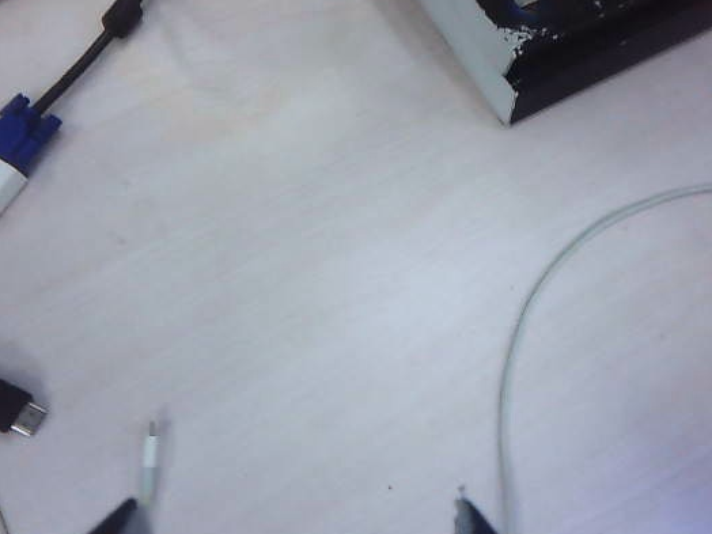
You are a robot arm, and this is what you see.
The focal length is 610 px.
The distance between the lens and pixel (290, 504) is 0.29 metres.
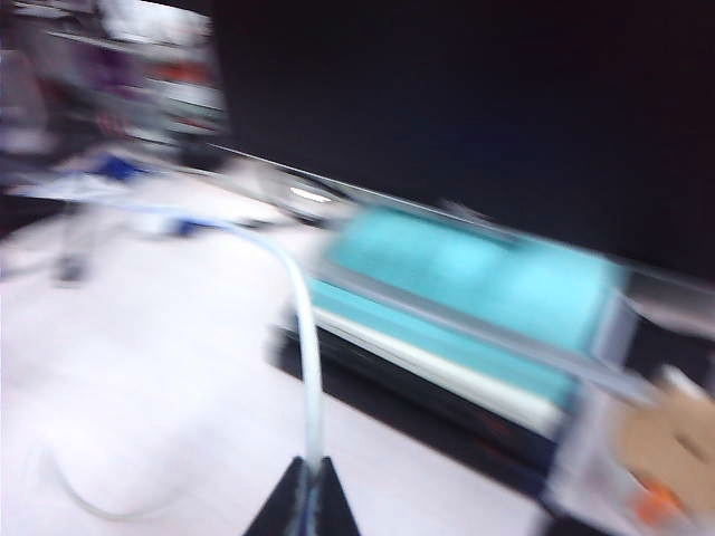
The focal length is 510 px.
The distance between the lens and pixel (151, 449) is 0.46 metres.
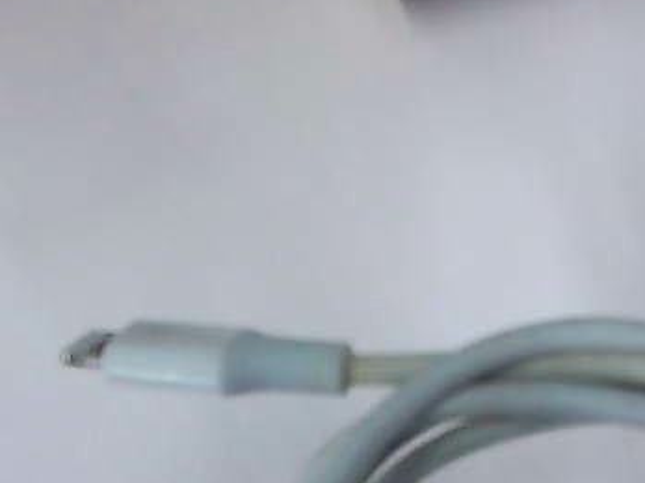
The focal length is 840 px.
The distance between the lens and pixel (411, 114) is 0.17 metres.
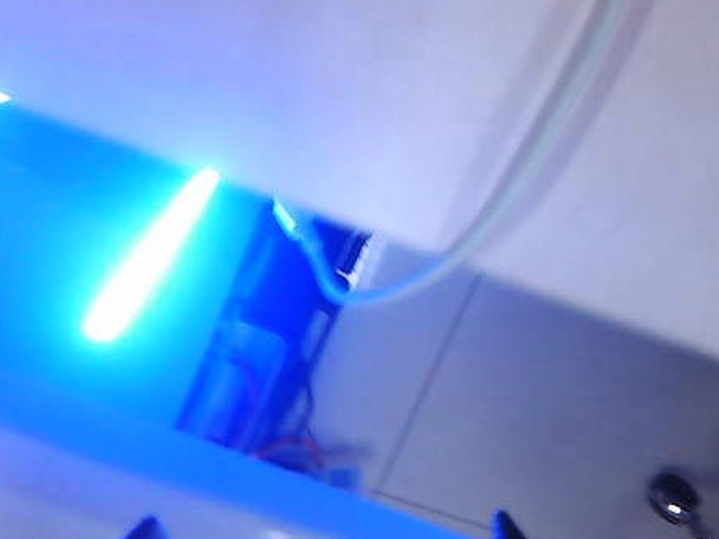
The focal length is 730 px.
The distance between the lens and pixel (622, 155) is 0.15 metres.
